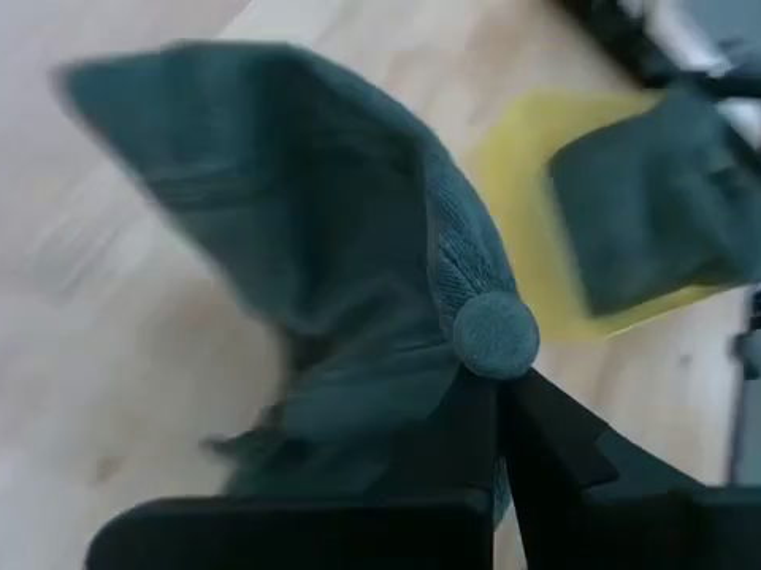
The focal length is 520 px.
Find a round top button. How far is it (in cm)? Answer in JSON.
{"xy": [497, 336], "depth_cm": 9.7}
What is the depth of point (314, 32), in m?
0.36
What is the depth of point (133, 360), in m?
0.26
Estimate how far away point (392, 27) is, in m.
0.40
